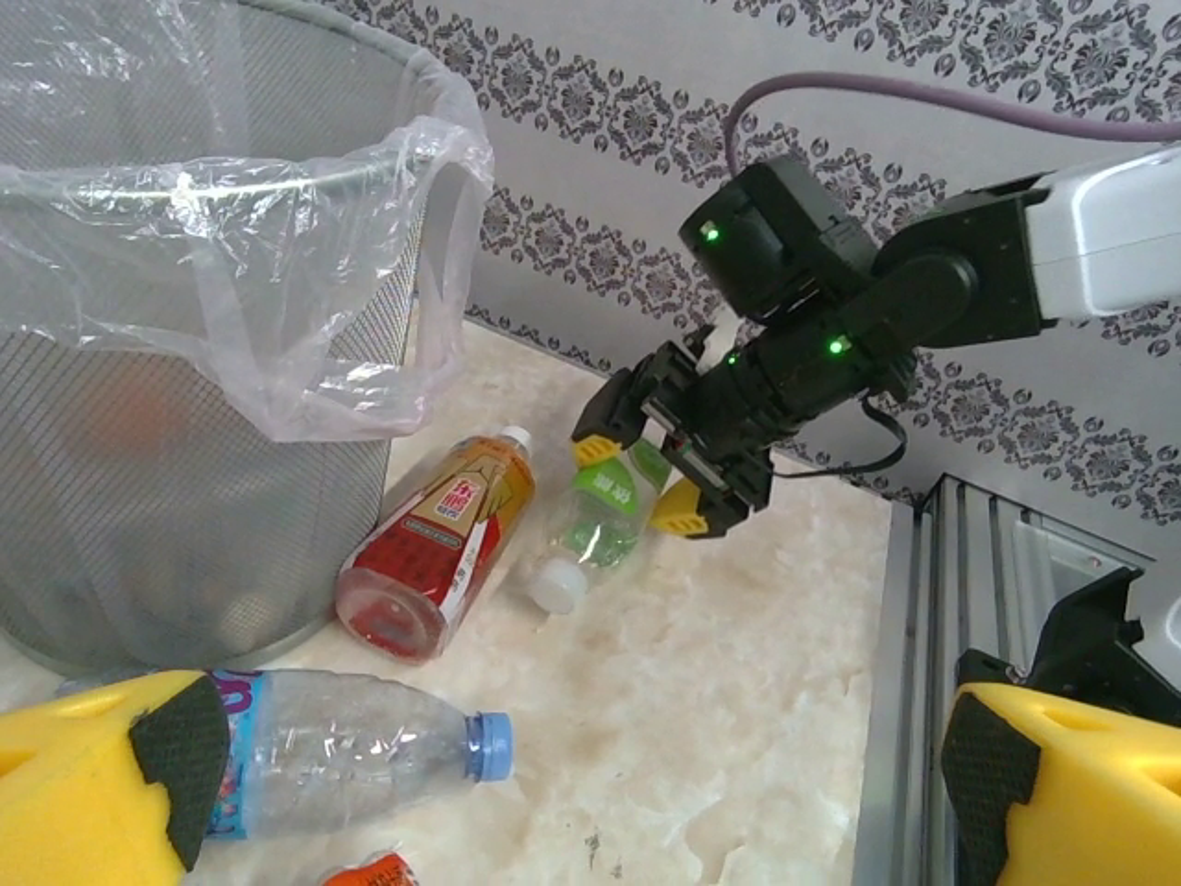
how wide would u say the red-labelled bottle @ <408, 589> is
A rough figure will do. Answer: Around 63 mm.
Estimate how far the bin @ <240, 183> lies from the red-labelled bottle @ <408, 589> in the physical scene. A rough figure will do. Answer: Around 227 mm.
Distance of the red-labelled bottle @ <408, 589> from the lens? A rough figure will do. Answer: Around 374 mm.
